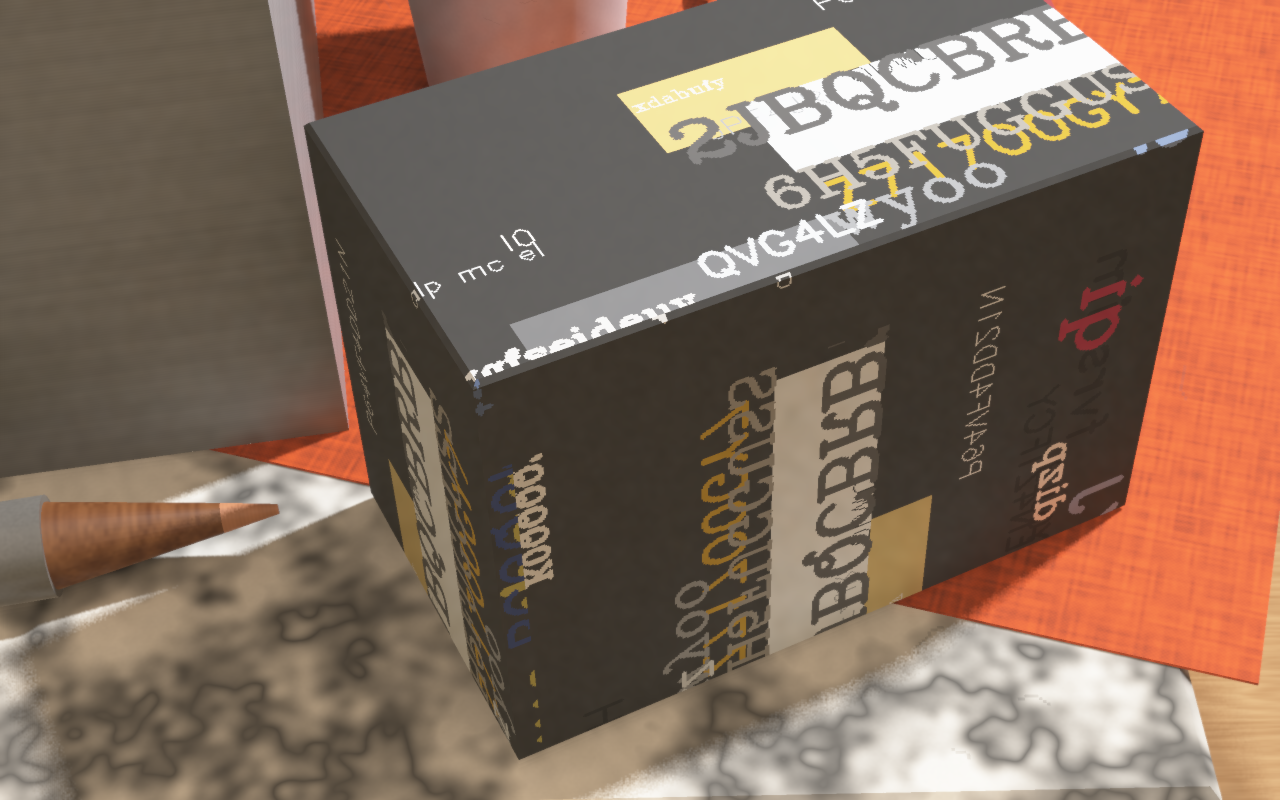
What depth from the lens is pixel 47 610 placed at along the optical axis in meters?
0.339

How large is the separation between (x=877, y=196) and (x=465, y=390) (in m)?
0.068

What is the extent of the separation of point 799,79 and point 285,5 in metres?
0.104

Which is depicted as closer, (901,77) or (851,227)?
(851,227)

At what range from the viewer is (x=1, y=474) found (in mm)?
362

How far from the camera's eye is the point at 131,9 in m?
0.300

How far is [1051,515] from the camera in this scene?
1.111 feet

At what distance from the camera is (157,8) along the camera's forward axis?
0.301m

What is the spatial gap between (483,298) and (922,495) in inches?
3.54

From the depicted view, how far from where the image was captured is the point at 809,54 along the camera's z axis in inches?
12.09

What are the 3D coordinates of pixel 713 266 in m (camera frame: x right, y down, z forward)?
(0.010, -0.019, 0.270)

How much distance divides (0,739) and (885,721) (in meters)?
0.147

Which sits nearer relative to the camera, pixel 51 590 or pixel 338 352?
pixel 51 590

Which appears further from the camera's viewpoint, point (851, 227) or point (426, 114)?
point (426, 114)

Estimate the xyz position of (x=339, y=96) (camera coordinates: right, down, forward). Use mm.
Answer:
(-70, -71, 450)

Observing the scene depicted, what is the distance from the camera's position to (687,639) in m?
0.312

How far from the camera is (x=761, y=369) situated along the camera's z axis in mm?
278
